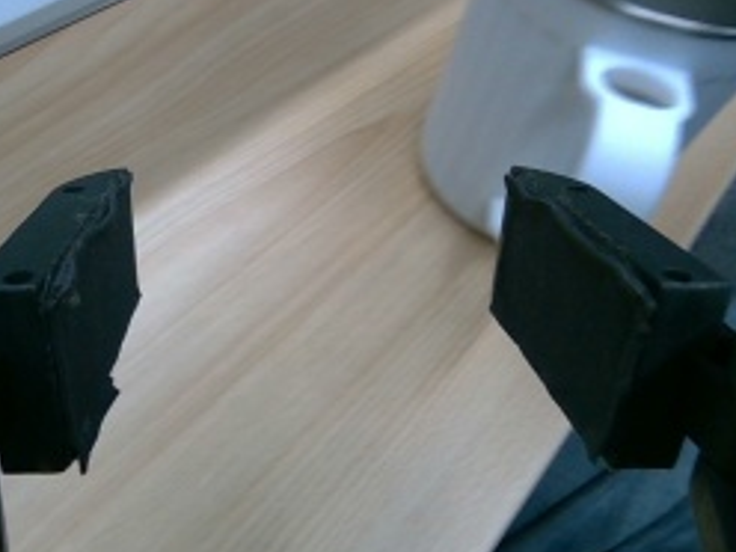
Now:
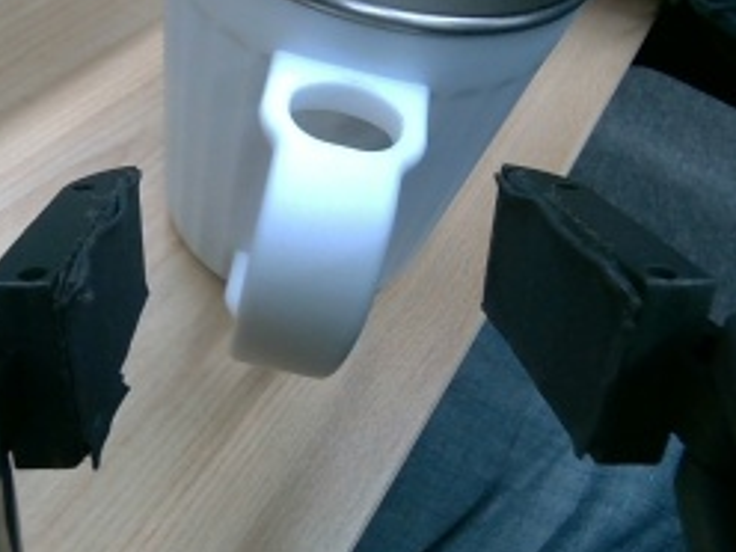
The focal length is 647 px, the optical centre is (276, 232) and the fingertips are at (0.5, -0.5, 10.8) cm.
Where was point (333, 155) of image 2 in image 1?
[636, 111]
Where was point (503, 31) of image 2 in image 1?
out of view
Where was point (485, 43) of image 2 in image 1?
[729, 45]
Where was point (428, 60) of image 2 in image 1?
[693, 55]
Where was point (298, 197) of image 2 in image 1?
[612, 138]
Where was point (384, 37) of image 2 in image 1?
[665, 37]
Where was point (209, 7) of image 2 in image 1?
[532, 14]
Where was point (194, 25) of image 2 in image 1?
[514, 27]
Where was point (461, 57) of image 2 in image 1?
[713, 54]
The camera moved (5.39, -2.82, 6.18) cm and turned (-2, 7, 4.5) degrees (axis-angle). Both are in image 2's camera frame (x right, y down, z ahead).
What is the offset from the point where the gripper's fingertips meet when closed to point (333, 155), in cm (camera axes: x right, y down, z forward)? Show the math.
In image 1: (636, 111)
Lens distortion: small
Corrected for the turn = (636, 111) rotated by (2, -7, -4.5) degrees = (530, 71)
Parallax in x = 530 - 333 = 197 px
Pixels from centre = 530 - 276 = 254 px
Depth = (focal length * move right - pixels from centre * move ahead) / parallax = (647 * 5.39 - 254 * 6.18) / 197 = (3487.33 - 1569.72) / 197 = 1917.61 / 197 = 9.7 cm
Right of the camera = (x - centre x) * depth / focal length = (333 - 276) * 9.7 / 647 = 0.9 cm
Down from the camera = (y - centre y) * depth / focal length = (155 - 232) * 9.7 / 647 = -1.2 cm
From the fingertips = (right, down, depth) - fingertips = (0.9, -1.2, 9.7) - (0.5, -0.5, 10.8) = (0.4, -0.7, -1.1) cm
Would closing now pinch that exact spot? yes
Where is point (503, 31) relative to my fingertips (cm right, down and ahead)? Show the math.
In image 1: out of view, so can't triangulate
Estimated depth ~ 10.7 cm
Right of the camera = (x - centre x) * depth / focal length = (503 - 276) * 10.7 / 647 = 3.8 cm
Down from the camera = (y - centre y) * depth / focal length = (31 - 232) * 10.7 / 647 = -3.3 cm
From the fingertips = (right, down, depth) - fingertips = (3.8, -3.3, 10.7) - (0.5, -0.5, 10.8) = (3.3, -2.8, -0.1) cm
Would closing now pinch that exact spot? no
